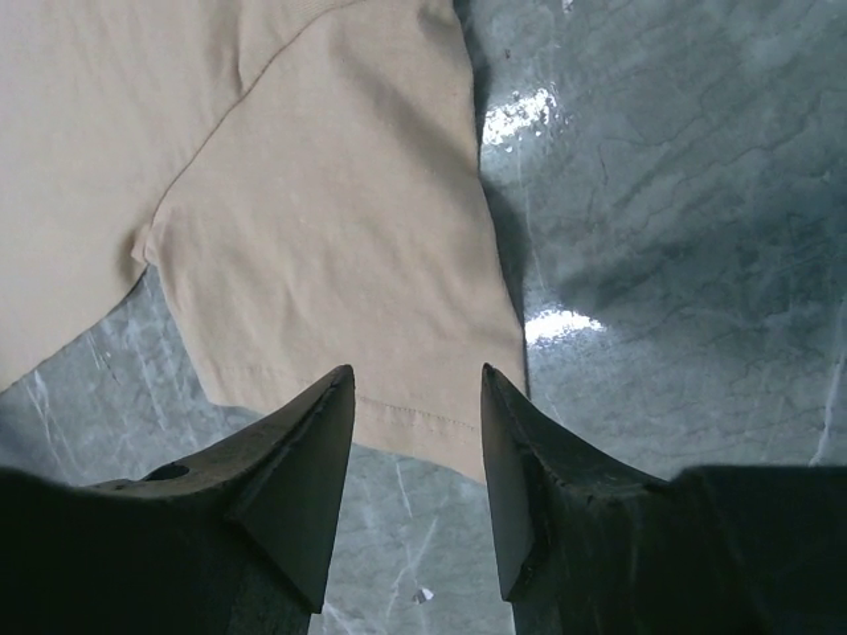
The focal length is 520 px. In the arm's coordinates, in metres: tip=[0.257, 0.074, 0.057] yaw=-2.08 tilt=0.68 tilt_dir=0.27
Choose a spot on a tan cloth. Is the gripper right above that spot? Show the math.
Tan cloth: at (274, 151)
Spot straight below the gripper: (486, 319)
Error right in the image ≈ -0.093 m
Error up in the image ≈ 0.054 m
Image right, in the arm's axes = (cos(yaw), sin(yaw)) = (cos(-2.08), sin(-2.08)) = (-0.487, -0.873)
Image up, in the arm's axes = (-sin(yaw), cos(yaw)) = (0.873, -0.487)
Move = error right × image right + error up × image up = -0.093 × (-0.487, -0.873) + 0.054 × (0.873, -0.487) = (0.092, 0.055) m
Target = tip + move = (0.257, 0.074) + (0.092, 0.055) = (0.349, 0.129) m
Distance to move = √(0.092² + 0.055²) = 0.107 m
Lined up (within 0.02 m)? 0.107 ≥ 0.02, so no
